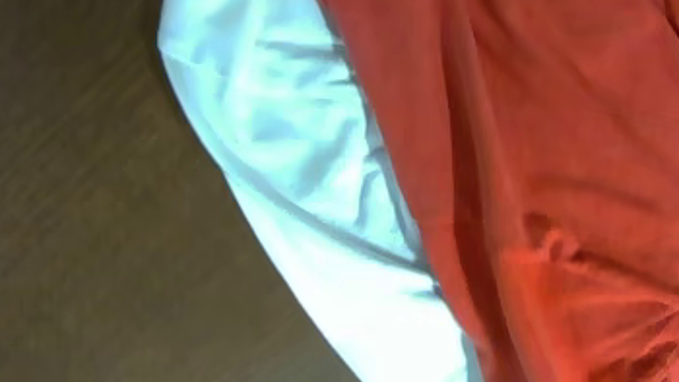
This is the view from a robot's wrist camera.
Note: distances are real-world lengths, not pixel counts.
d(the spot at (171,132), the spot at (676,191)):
8.6 in.
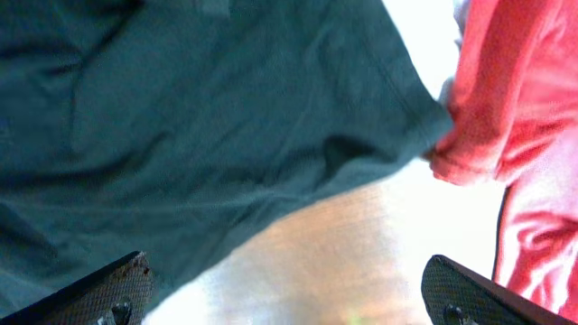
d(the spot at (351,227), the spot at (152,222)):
8.1 in.
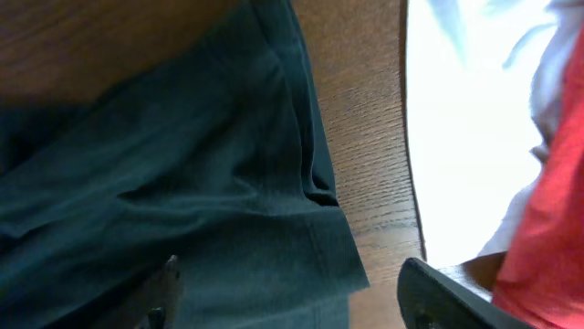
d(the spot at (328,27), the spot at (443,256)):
5.9 in.
